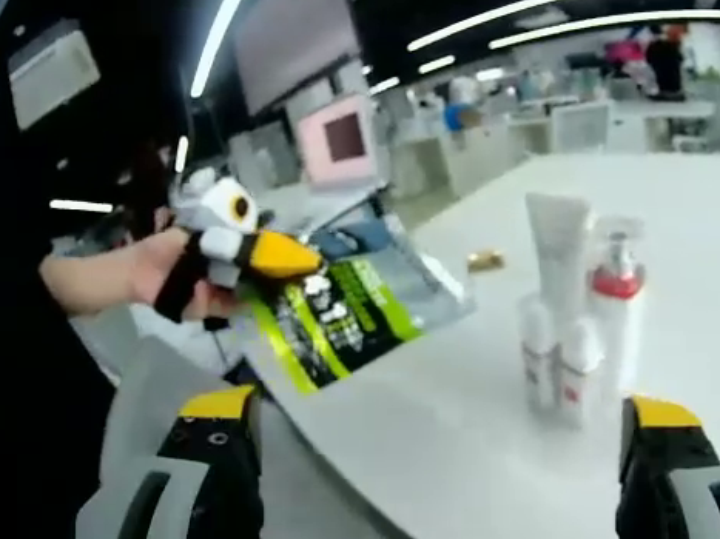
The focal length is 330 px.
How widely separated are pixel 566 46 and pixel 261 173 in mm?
4494

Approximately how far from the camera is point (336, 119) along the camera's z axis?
0.79m

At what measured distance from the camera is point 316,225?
0.69m

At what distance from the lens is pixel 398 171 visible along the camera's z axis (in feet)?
12.06

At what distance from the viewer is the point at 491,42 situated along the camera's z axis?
349.2 cm

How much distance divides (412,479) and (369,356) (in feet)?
0.49

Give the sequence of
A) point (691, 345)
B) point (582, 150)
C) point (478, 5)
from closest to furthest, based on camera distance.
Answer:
point (691, 345), point (582, 150), point (478, 5)

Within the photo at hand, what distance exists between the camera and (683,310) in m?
0.23

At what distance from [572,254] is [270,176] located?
4384 millimetres

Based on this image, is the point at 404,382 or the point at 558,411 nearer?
the point at 558,411

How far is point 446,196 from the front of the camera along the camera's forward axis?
3335 mm

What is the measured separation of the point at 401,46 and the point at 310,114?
14.509ft

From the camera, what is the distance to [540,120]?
2.10 m

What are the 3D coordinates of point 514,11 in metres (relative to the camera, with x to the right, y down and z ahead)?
(1.860, -3.488, 3.001)

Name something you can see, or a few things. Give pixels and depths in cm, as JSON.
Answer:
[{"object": "red collar", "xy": [617, 284], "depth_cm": 17.5}, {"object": "tall white tube", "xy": [554, 248], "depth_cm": 21.4}]

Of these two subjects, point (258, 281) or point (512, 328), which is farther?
point (512, 328)

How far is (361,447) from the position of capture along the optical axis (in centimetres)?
30.1

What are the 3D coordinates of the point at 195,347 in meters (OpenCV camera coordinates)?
(-0.431, 0.199, 0.749)
